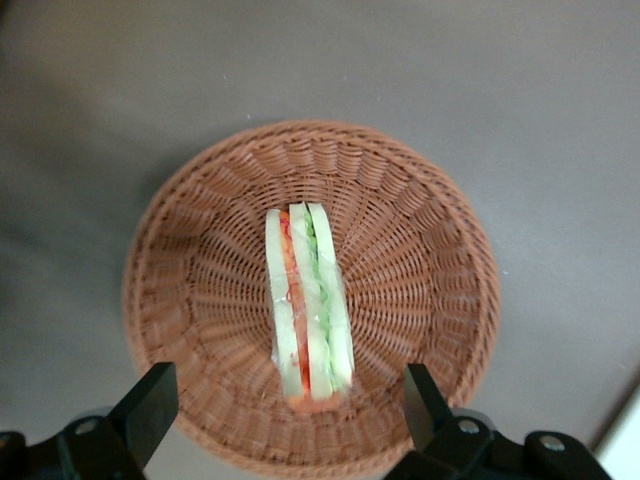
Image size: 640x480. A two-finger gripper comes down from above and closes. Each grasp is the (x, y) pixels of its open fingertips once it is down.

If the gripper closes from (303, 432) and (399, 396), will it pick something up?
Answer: No

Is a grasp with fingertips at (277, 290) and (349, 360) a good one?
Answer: No

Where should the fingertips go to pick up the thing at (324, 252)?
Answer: [[262, 337], [360, 300]]

